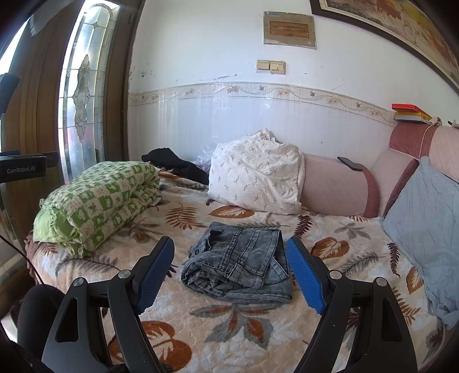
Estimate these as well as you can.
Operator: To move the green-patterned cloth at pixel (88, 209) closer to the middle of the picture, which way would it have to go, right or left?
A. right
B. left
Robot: A. right
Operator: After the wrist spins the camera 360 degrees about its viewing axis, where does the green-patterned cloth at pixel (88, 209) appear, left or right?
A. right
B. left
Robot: B. left
